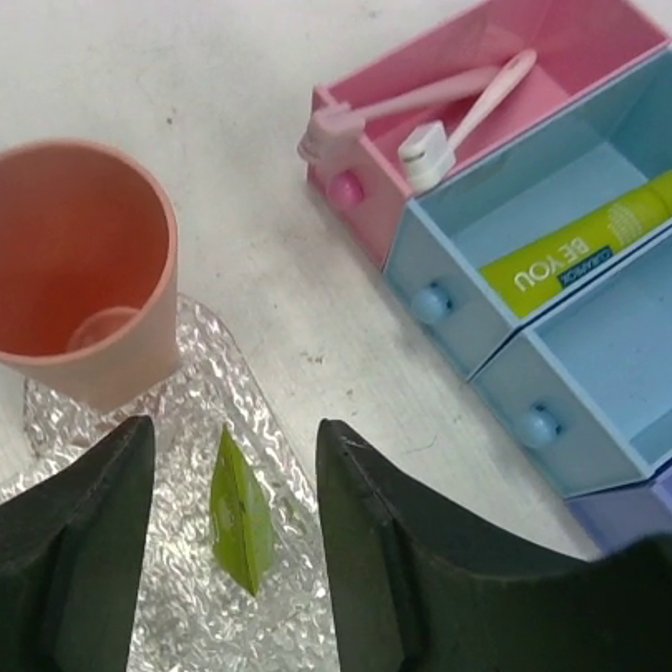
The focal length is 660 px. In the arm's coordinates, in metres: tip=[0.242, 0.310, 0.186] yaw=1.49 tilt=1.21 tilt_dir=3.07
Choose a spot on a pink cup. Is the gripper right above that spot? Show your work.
Pink cup: pixel (52, 271)
Where the gripper would land: (237, 464)
Error right in the picture ≈ -0.088 m
Error up in the picture ≈ 0.103 m
Picture right, in the arm's axes = (cos(yaw), sin(yaw)) = (cos(1.49), sin(1.49)) = (0.081, 0.997)
Picture up, in the arm's axes = (-sin(yaw), cos(yaw)) = (-0.997, 0.081)
Move = error right × picture right + error up × picture up = -0.088 × (0.081, 0.997) + 0.103 × (-0.997, 0.081) = (-0.110, -0.079) m
Goal = tip + move = (0.242, 0.310) + (-0.110, -0.079) = (0.132, 0.231) m
Distance to move = √((-0.110)² + (-0.079)²) = 0.135 m
Lined up (within 0.02 m)? 0.135 ≥ 0.02, so no
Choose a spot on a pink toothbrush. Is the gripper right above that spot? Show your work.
Pink toothbrush: pixel (336, 126)
Where the gripper would land: (237, 464)
Error right in the picture ≈ 0.041 m
Error up in the picture ≈ 0.156 m
Picture right, in the arm's axes = (cos(yaw), sin(yaw)) = (cos(1.49), sin(1.49)) = (0.081, 0.997)
Picture up, in the arm's axes = (-sin(yaw), cos(yaw)) = (-0.997, 0.081)
Move = error right × picture right + error up × picture up = 0.041 × (0.081, 0.997) + 0.156 × (-0.997, 0.081) = (-0.152, 0.054) m
Goal = tip + move = (0.242, 0.310) + (-0.152, 0.054) = (0.090, 0.364) m
Distance to move = √((-0.152)² + 0.054²) = 0.161 m
Lined up (within 0.02 m)? 0.161 ≥ 0.02, so no
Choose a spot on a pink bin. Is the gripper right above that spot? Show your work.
Pink bin: pixel (564, 10)
Where the gripper would land: (237, 464)
Error right in the picture ≈ 0.178 m
Error up in the picture ≈ 0.268 m
Picture right, in the arm's axes = (cos(yaw), sin(yaw)) = (cos(1.49), sin(1.49)) = (0.081, 0.997)
Picture up, in the arm's axes = (-sin(yaw), cos(yaw)) = (-0.997, 0.081)
Move = error right × picture right + error up × picture up = 0.178 × (0.081, 0.997) + 0.268 × (-0.997, 0.081) = (-0.253, 0.199) m
Goal = tip + move = (0.242, 0.310) + (-0.253, 0.199) = (-0.011, 0.509) m
Distance to move = √((-0.253)² + 0.199²) = 0.322 m
Lined up (within 0.02 m)? 0.322 ≥ 0.02, so no
